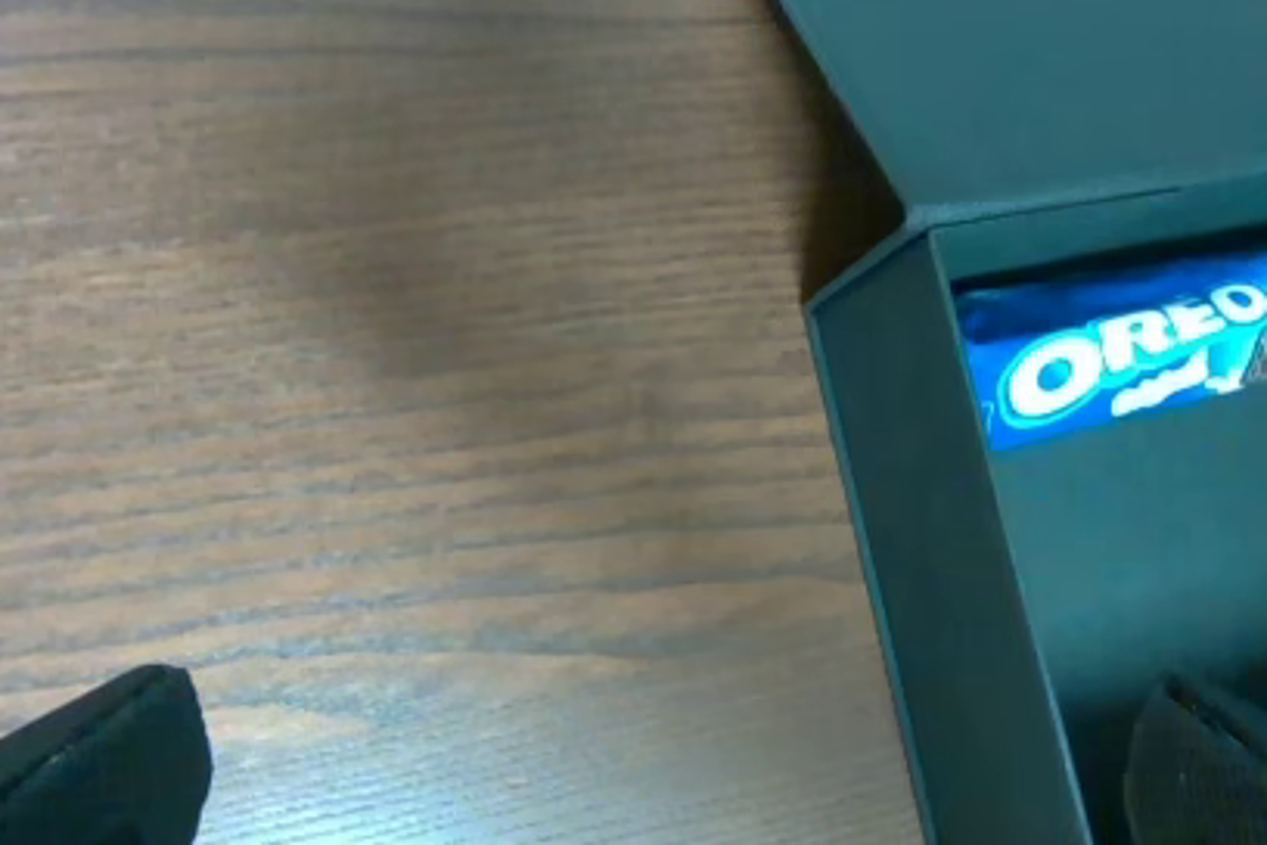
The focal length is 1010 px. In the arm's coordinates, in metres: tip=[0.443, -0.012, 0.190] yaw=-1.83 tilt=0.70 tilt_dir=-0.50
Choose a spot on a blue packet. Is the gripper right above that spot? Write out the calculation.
Blue packet: pixel (1103, 346)
Going straight down, the gripper lands at: (509, 631)
Offset right in the image ≈ 0.163 m
Offset up in the image ≈ 0.081 m
Image right, in the arm's axes = (cos(yaw), sin(yaw)) = (cos(-1.83), sin(-1.83)) = (-0.256, -0.967)
Image up, in the arm's axes = (-sin(yaw), cos(yaw)) = (0.967, -0.256)
Move = offset right × image right + offset up × image up = 0.163 × (-0.256, -0.967) + 0.081 × (0.967, -0.256) = (0.037, -0.178) m
New position = tip + move = (0.443, -0.012) + (0.037, -0.178) = (0.480, -0.190) m
Length of the move = √(0.037² + (-0.178)²) = 0.182 m
Lined up (within 0.02 m)? 0.182 ≥ 0.02, so no
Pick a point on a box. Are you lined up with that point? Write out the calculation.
Box: pixel (1119, 63)
Going straight down, the gripper lands at: (509, 631)
Offset right in the image ≈ 0.165 m
Offset up in the image ≈ 0.163 m
Image right, in the arm's axes = (cos(yaw), sin(yaw)) = (cos(-1.83), sin(-1.83)) = (-0.256, -0.967)
Image up, in the arm's axes = (-sin(yaw), cos(yaw)) = (0.967, -0.256)
Move = offset right × image right + offset up × image up = 0.165 × (-0.256, -0.967) + 0.163 × (0.967, -0.256) = (0.115, -0.201) m
New position = tip + move = (0.443, -0.012) + (0.115, -0.201) = (0.558, -0.213) m
Length of the move = √(0.115² + (-0.201)²) = 0.232 m
Lined up (within 0.02 m)? 0.232 ≥ 0.02, so no
